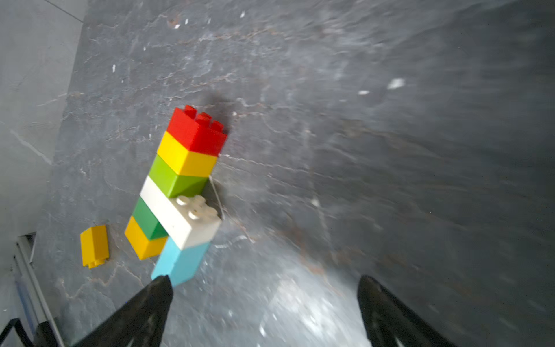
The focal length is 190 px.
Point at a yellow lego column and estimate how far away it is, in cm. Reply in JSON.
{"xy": [95, 253], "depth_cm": 22.7}
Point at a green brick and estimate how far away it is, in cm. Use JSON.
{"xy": [174, 184], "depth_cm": 14.3}
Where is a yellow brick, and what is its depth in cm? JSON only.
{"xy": [188, 163], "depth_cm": 14.2}
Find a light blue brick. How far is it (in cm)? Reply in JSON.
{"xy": [178, 263], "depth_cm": 14.0}
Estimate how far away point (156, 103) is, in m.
0.209
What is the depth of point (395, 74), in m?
0.109
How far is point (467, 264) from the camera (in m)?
0.091
